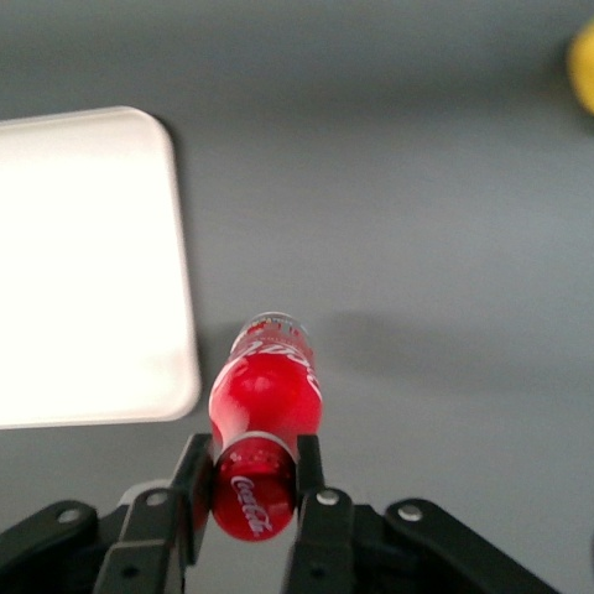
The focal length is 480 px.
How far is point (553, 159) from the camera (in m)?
0.376
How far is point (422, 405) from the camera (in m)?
0.412
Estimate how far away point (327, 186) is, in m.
0.393
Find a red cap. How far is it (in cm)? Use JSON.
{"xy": [250, 494], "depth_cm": 13.9}
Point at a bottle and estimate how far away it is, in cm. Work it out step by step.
Position in the image: (266, 385)
Edges: (212, 427), (318, 427)
Size in the image = 318 - 212 = 106 px
Physical size: about 4.3 cm
Distance from the camera = focal length * physical size / size in the image = 480 * 4.3 / 106 = 19.5 cm
